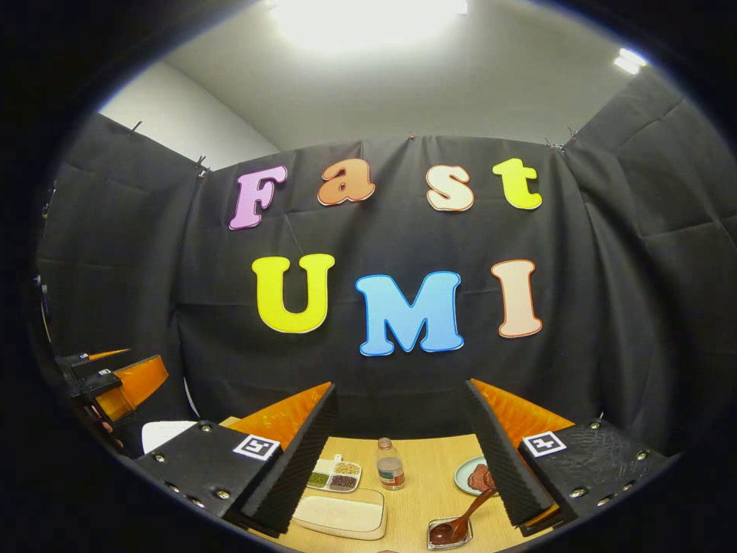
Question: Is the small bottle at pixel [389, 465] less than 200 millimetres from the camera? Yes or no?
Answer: No.

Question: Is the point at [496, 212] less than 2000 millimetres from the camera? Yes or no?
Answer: Yes.

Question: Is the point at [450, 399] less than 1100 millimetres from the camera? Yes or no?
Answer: Yes.

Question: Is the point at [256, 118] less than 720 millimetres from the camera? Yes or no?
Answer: No.

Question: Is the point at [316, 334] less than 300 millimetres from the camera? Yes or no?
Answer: No.

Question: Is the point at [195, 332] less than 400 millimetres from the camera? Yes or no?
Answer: No.

